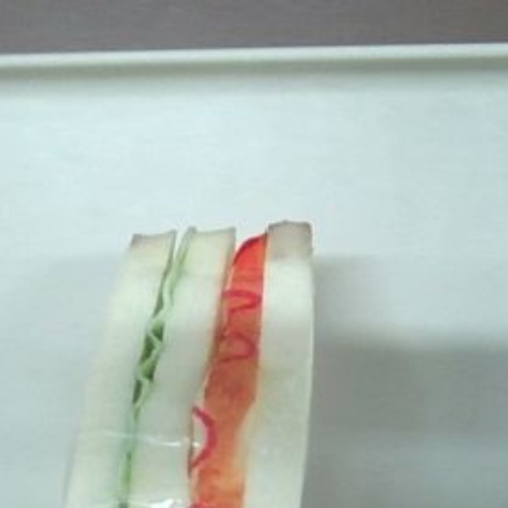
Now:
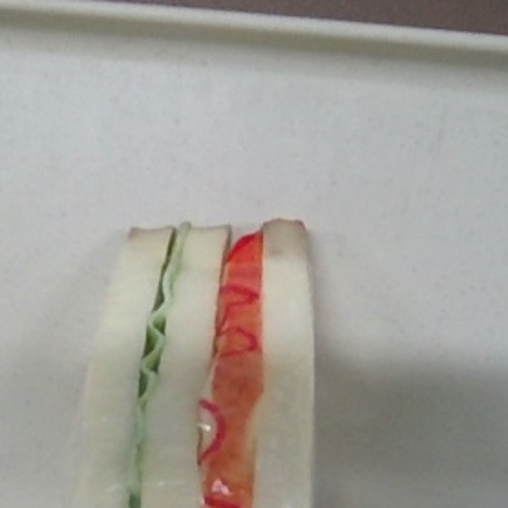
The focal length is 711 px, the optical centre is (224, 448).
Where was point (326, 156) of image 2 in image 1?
[465, 158]
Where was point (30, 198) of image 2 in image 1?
[208, 218]
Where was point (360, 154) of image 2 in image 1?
[496, 154]
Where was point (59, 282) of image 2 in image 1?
hidden
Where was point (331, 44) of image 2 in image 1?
[467, 62]
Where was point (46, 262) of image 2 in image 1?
hidden
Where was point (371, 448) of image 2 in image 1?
out of view
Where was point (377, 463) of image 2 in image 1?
out of view
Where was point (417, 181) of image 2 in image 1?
out of view
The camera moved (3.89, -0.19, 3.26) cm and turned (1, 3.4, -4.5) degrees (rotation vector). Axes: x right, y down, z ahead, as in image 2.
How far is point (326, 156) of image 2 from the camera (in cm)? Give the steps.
Match in image 1: (465, 158)
Lens distortion: small
Corrected for the turn = (465, 158) rotated by (-1, -3.4, 4.5) degrees = (438, 195)
Parallax in x = 438 − 326 = 112 px
Pixels from centre = 438 − 224 = 214 px
Depth = (focal length × move right − pixels from centre × move ahead) / parallax = (711 × 3.89 − 214 × 3.26) / 112 = (2765.79 − 697.64) / 112 = 2068.15 / 112 = 18.5 cm
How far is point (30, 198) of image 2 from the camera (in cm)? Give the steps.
Match in image 1: (208, 218)
Lens distortion: small
Corrected for the turn = (208, 218) rotated by (-1, -3.4, 4.5) degrees = (184, 229)
Parallax in x = 184 − 30 = 154 px
Pixels from centre = 184 − 224 = -40 px
Depth = (focal length × move right − pixels from centre × move ahead) / parallax = (711 × 3.89 − (-40) × 3.26) / 154 = (2765.79 − (-130.4)) / 154 = 2896.19 / 154 = 18.8 cm
